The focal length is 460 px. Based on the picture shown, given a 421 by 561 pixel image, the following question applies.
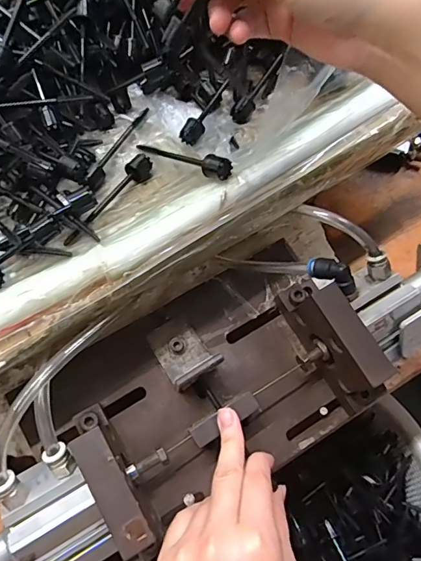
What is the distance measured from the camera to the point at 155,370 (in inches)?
13.63

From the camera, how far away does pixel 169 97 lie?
360mm

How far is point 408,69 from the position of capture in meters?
0.229

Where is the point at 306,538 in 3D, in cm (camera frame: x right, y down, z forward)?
(8.6, 23.3, 41.2)

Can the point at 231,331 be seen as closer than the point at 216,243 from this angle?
No

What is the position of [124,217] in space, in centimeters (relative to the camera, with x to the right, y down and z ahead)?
(-5.8, -4.2, 30.7)

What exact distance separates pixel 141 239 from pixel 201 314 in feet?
0.327

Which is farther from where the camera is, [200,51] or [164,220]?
[200,51]

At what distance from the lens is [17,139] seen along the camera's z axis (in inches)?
12.13

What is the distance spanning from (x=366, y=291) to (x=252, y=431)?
5.15 inches

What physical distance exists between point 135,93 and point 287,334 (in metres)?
0.229

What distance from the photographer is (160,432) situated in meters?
0.334

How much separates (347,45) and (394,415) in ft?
1.433

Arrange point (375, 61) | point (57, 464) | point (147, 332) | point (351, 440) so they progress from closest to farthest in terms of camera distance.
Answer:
point (375, 61), point (57, 464), point (147, 332), point (351, 440)

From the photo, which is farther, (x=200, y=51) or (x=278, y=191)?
(x=200, y=51)

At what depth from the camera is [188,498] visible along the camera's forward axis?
0.307 meters

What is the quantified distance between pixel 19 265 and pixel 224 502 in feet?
0.626

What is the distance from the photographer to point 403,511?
48.5 cm

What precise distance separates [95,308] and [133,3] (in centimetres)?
24.4

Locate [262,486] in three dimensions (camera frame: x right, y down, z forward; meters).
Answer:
(0.029, 0.116, 0.258)

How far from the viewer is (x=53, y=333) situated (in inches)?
10.67

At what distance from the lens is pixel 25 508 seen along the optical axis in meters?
0.263

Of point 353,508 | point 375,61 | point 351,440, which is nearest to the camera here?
point 375,61
